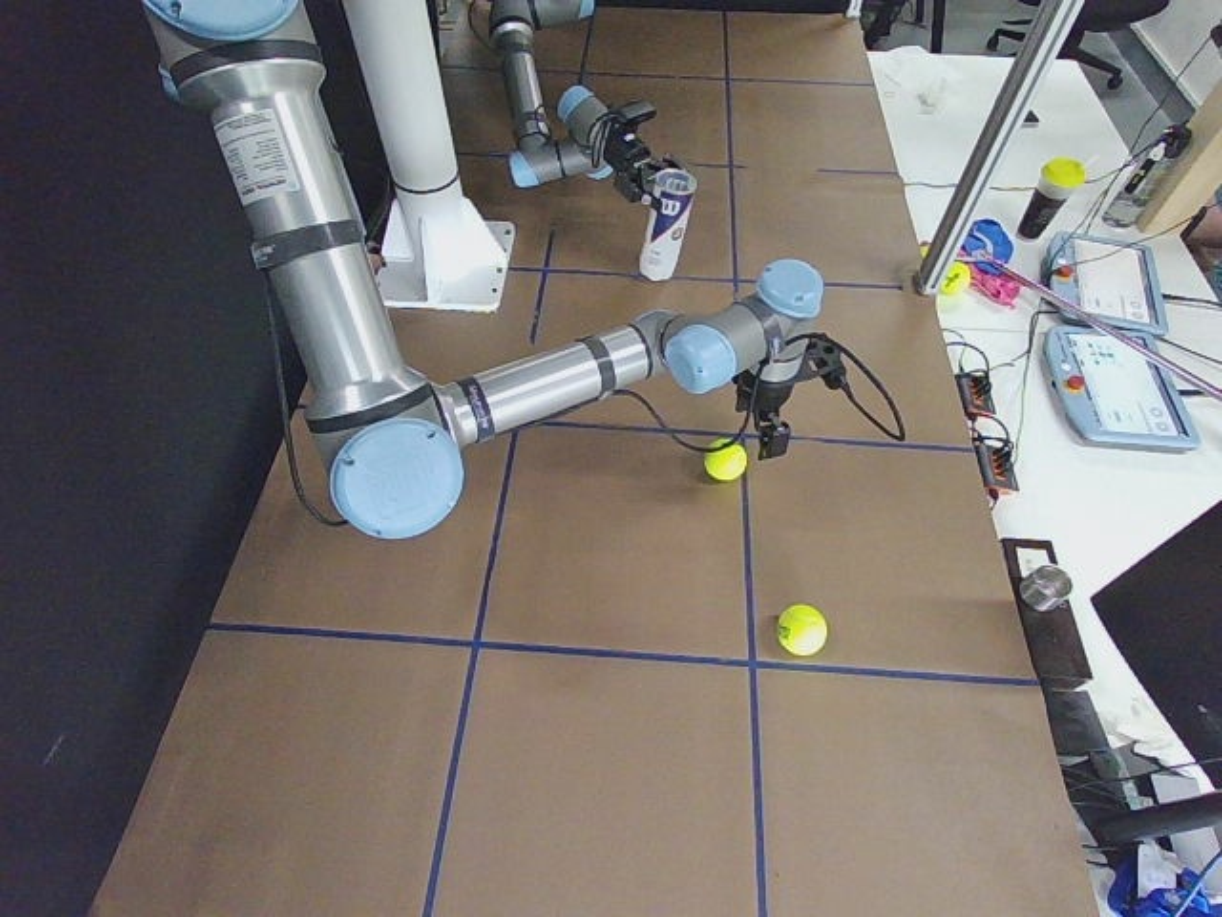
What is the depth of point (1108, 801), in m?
0.986
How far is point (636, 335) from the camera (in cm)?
88.4
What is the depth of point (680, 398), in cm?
129.0
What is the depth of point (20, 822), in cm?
83.1
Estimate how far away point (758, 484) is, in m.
1.180
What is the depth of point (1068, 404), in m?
1.374
